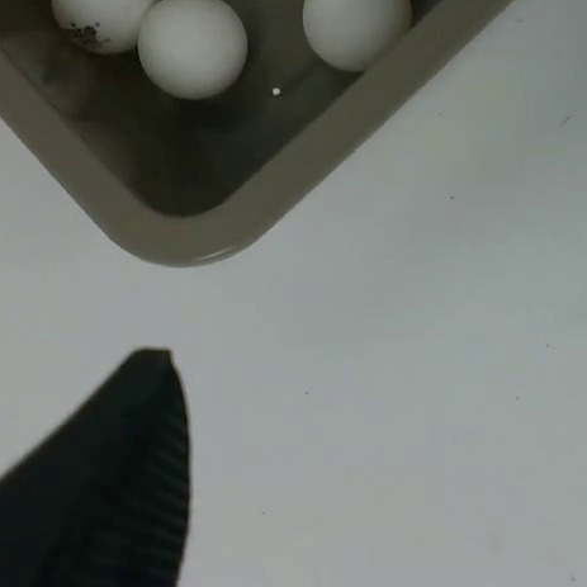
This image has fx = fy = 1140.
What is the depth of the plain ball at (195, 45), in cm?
40.8
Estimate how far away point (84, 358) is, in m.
0.427
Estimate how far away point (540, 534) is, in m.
0.375
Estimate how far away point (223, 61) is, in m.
0.413
